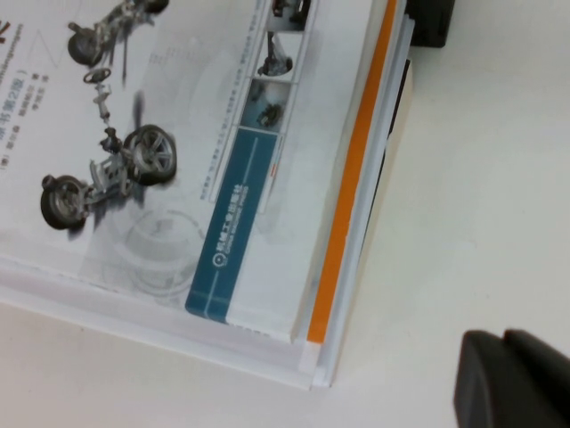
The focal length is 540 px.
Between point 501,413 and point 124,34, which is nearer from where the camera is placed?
point 501,413

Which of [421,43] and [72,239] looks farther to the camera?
[421,43]

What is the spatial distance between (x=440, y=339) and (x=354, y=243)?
83 millimetres

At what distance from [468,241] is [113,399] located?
24.4 centimetres

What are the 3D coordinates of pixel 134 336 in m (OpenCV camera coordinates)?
(-0.081, 0.060, 0.294)

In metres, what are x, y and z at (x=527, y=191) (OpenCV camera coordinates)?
(0.145, -0.021, 0.324)

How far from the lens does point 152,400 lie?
0.344 m

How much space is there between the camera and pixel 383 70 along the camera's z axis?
11.01 inches

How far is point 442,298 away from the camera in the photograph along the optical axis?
322mm

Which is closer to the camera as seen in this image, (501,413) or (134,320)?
(501,413)

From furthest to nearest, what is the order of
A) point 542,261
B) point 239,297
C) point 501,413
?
1. point 542,261
2. point 239,297
3. point 501,413

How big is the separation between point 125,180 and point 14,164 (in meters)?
0.064

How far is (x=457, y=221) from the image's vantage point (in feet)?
1.077

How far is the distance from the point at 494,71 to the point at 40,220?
0.917 ft

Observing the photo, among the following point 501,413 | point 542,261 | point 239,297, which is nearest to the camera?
point 501,413

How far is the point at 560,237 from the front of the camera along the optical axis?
0.316 meters

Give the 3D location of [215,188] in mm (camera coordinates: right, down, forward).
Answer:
(-33, -18, 264)

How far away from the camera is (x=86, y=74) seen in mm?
291

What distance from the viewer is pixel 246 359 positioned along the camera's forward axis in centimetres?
28.9

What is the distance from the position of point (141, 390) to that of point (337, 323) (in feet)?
0.470

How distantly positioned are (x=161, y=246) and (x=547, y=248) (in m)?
0.219

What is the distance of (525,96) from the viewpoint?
334mm

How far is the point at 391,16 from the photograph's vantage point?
281 millimetres
